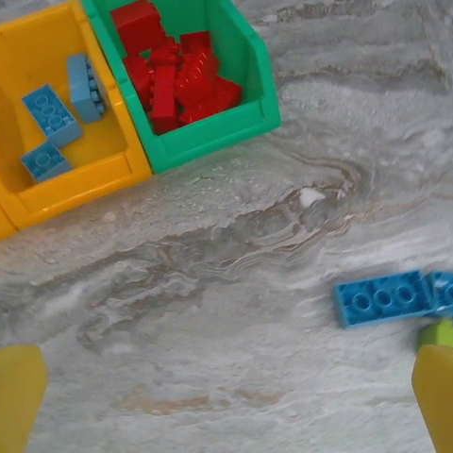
The arm must reach the lime green plastic brick at column 443, row 334, starting from the blue brick at column 55, row 120; which direction across the image is that, right or left? right
In Hebrew reading order, which of the lime green plastic brick at column 443, row 334 or the blue brick at column 55, row 120 would be read last? the blue brick
If paint floods the photo upward from the bottom, does the lime green plastic brick at column 443, row 334 stay clear of it longer than the blue brick at column 55, row 120? no
